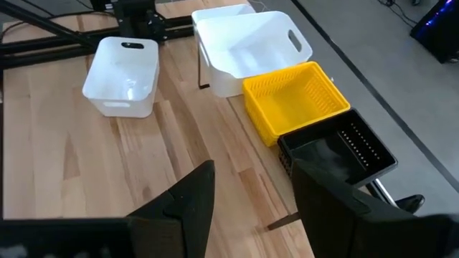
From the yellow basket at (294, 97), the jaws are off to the left as seen in the photo.
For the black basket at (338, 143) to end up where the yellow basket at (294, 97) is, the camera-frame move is 6.8 cm left, 8.9 cm up and 4.3 cm forward.
